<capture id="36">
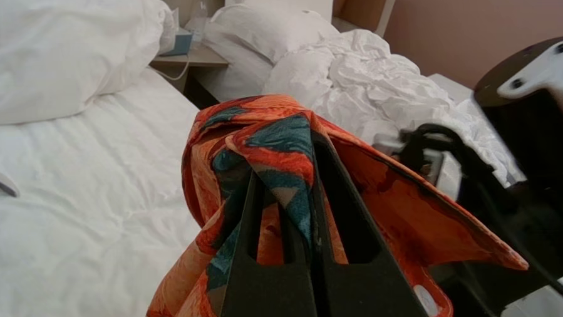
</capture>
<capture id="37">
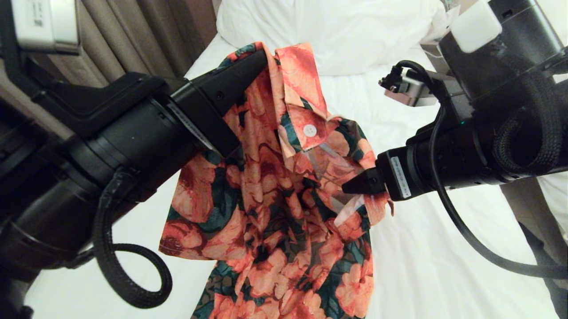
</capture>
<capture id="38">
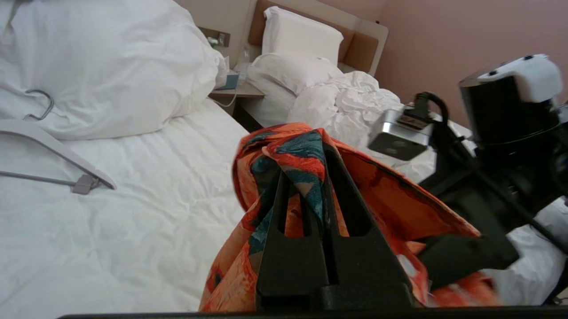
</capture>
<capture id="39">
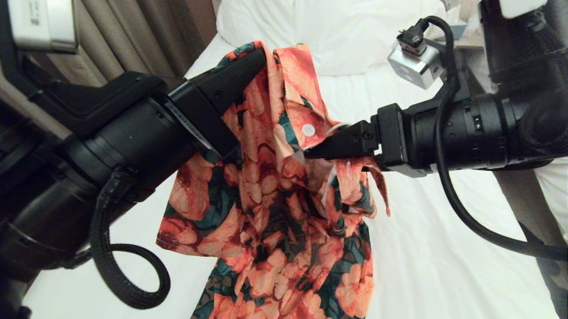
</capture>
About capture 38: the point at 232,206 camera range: 69.1 cm
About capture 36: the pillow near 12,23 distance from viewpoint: 74.8 cm
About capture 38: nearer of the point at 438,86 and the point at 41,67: the point at 41,67
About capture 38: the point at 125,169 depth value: 71.5 cm
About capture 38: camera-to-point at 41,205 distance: 55.8 cm
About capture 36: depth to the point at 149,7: 112.2 cm
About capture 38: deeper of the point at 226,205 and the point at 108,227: the point at 226,205
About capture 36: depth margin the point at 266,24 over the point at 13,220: 103.0 cm
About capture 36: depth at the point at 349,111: 126.6 cm
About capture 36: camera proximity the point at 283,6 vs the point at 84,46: the point at 84,46
